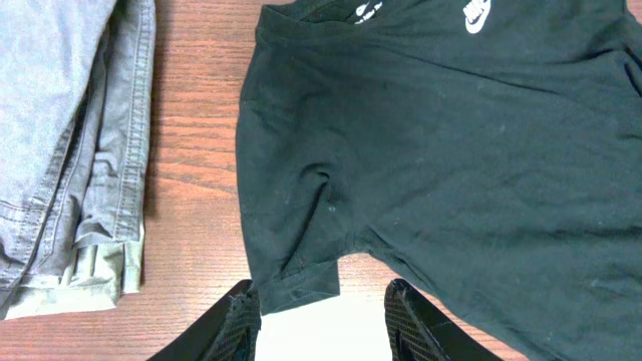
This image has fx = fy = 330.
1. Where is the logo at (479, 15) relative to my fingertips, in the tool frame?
Right: 14.9 cm, up: 7.8 cm, forward: 27.6 cm.
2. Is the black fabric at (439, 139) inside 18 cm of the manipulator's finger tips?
No.
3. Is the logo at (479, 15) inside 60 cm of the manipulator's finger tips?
Yes.
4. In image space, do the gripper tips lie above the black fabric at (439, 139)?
No.
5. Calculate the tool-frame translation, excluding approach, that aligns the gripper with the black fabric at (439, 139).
Right: 10.5 cm, down: 2.4 cm.
